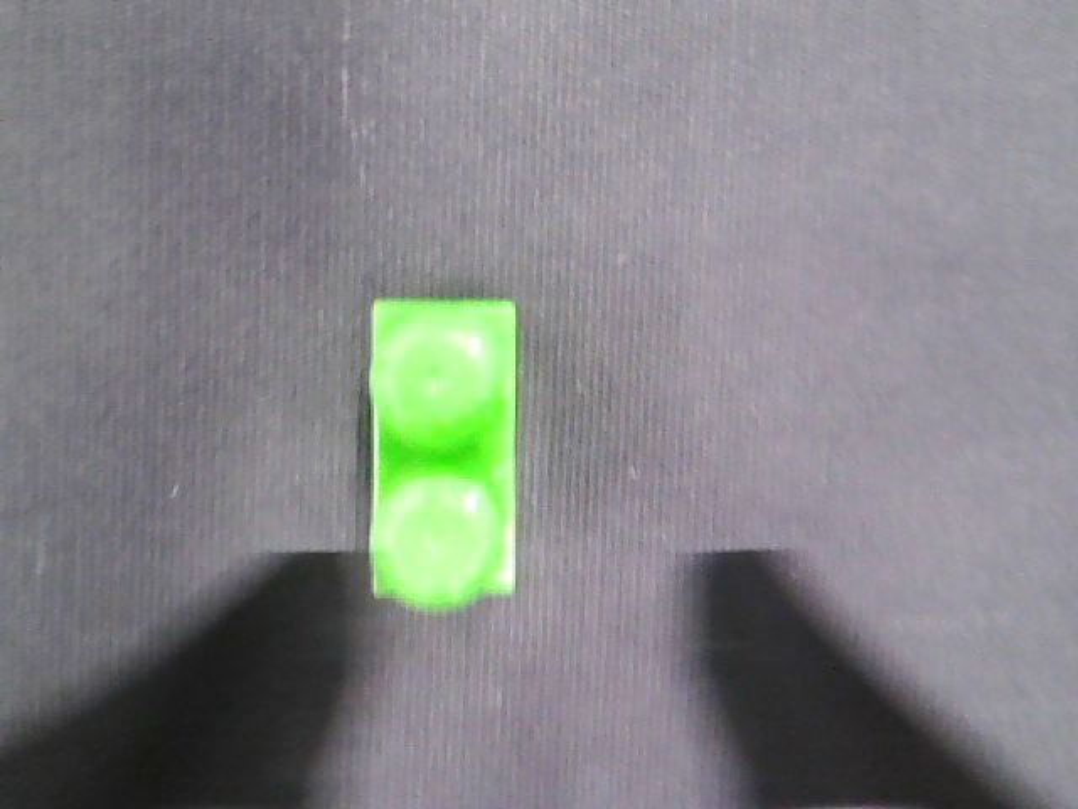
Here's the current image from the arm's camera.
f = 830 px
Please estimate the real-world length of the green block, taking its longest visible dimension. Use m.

0.064

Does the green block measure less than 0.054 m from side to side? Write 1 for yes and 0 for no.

1

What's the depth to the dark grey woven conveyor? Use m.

0.208

